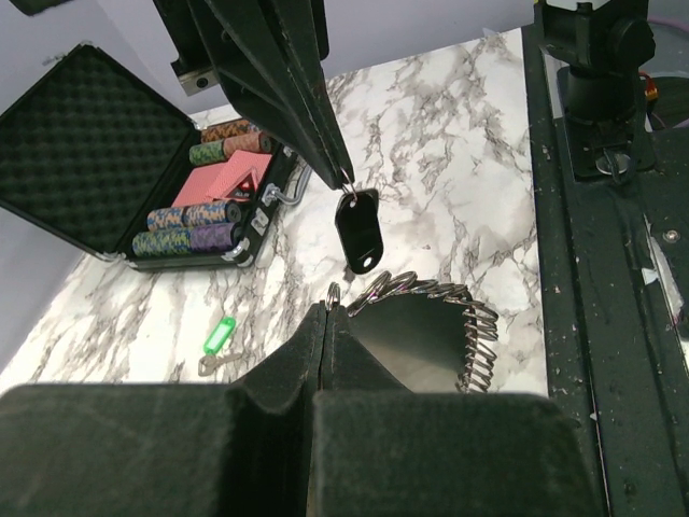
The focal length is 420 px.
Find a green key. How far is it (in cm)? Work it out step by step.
Location: (223, 331)
Edges: (207, 354), (231, 318)
Apparent size = sqrt((231 - 207)^2 + (354 - 318)^2) = 43 px
Real size: about 4.7 cm
Depth = focal length * real size / apparent size = 420 * 4.7 / 43 = 45.9 cm
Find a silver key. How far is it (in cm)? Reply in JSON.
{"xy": [209, 363], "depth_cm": 46.2}
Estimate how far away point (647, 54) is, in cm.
37.2
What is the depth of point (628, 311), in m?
0.336
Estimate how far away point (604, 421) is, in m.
0.298
